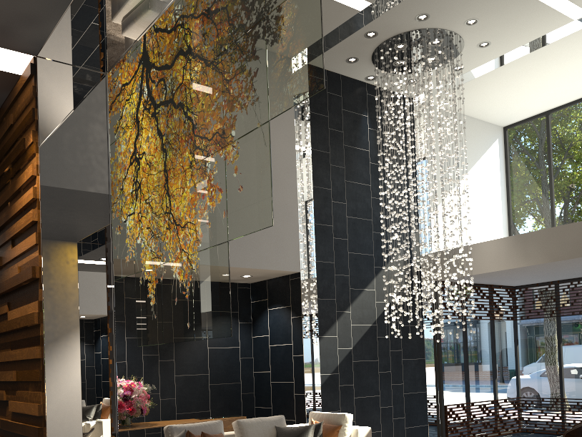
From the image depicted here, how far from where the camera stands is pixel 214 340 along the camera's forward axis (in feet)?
30.5

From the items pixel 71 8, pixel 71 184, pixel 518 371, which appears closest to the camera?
pixel 71 8

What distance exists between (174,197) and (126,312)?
15.6ft

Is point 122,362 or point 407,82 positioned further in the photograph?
point 407,82

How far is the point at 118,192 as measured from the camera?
5099 millimetres

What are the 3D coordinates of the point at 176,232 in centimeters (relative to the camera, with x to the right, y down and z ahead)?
(-78, 9, 423)

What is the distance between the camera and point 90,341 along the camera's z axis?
255 centimetres

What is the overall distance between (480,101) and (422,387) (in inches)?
201

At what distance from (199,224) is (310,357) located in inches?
205

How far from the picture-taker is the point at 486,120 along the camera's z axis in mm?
12452

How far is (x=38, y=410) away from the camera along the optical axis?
235 cm

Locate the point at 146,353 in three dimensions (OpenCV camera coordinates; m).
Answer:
(-2.06, 1.91, 8.57)

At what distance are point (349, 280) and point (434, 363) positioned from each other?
2308 millimetres

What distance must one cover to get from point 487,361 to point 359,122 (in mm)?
4910

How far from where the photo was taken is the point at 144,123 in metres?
4.77

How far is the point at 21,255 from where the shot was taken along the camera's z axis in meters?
2.73

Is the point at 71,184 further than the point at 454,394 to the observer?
No

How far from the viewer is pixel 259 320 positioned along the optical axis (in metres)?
9.63

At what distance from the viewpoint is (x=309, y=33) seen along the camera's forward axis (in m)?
3.27

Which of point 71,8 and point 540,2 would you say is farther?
point 540,2

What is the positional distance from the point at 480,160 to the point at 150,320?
9177 mm

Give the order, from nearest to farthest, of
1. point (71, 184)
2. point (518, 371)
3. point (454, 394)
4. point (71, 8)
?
point (71, 8)
point (71, 184)
point (454, 394)
point (518, 371)

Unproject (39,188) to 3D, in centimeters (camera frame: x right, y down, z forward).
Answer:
(-104, -12, 258)
